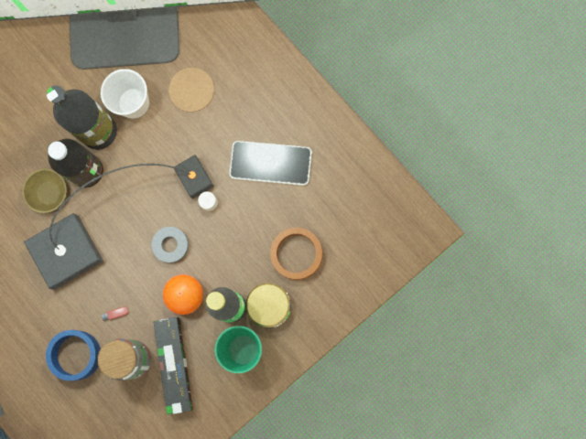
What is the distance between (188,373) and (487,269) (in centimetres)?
111.2

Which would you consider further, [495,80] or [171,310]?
[495,80]

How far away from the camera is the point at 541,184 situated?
2899mm

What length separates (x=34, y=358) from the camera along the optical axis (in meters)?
2.08

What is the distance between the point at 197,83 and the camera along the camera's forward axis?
2.12 meters

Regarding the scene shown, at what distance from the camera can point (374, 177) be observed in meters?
2.08

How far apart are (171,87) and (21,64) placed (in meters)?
0.31

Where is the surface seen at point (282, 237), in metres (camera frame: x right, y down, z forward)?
(-0.020, 0.034, 2.052)

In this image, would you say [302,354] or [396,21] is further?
[396,21]

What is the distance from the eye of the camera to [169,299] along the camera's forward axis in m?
2.01

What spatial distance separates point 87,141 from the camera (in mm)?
2039

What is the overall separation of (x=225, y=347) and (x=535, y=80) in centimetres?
136.5

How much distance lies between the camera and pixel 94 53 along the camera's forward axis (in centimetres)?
213.9

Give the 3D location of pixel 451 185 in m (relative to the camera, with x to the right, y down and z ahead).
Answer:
(0.434, -0.094, 2.914)

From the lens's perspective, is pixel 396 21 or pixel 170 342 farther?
pixel 396 21

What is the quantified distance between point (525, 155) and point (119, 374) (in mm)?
1441

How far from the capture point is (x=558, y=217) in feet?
9.46
